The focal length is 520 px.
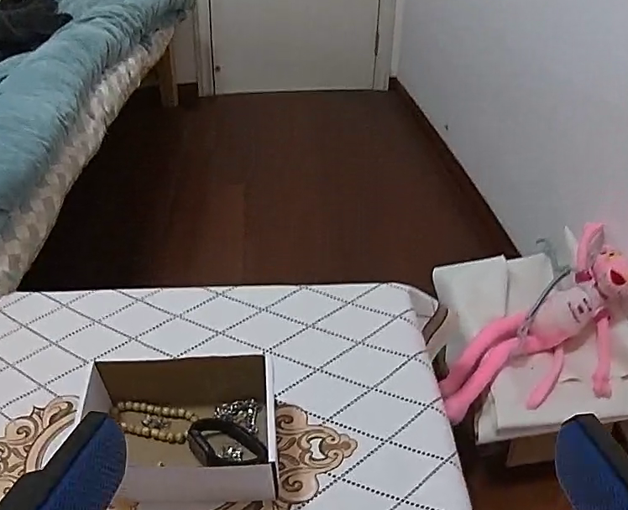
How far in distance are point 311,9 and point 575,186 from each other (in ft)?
5.349

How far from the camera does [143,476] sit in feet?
1.262

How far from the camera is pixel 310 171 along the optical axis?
180.5cm

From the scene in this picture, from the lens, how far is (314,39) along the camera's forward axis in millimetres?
2271

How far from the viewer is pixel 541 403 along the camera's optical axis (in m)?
0.789

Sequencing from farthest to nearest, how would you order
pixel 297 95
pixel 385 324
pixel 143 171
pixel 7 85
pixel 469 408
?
pixel 297 95, pixel 143 171, pixel 7 85, pixel 469 408, pixel 385 324

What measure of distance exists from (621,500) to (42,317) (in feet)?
2.195

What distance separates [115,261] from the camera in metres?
1.394

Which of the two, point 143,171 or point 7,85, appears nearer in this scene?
point 7,85

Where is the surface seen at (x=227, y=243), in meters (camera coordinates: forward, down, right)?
(1.466, -0.033, -0.248)

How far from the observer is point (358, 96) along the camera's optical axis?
7.863ft

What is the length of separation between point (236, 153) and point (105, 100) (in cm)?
72.0

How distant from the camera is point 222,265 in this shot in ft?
4.558

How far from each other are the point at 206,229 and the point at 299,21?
1237 millimetres

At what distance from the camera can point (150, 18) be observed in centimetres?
156.0

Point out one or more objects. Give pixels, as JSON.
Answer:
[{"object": "silvery chain", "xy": [243, 413]}]

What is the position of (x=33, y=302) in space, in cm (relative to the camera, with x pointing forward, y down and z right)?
(62.2, 6.1, -37.8)

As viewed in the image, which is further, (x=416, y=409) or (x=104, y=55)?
(x=104, y=55)
